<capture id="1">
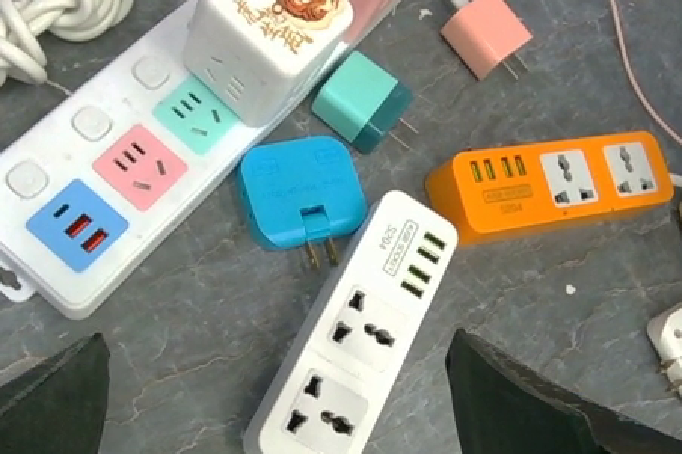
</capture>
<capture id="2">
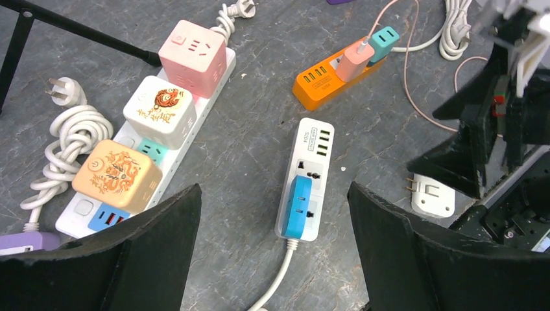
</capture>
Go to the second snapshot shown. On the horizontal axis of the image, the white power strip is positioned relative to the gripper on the left.
